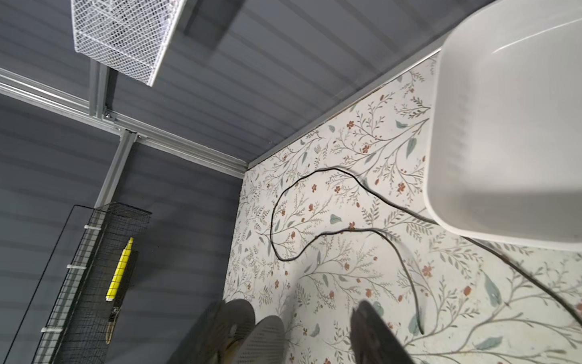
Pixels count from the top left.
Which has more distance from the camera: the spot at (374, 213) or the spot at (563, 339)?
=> the spot at (374, 213)
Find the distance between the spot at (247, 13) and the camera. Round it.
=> 17 inches
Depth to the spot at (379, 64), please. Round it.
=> 20 inches
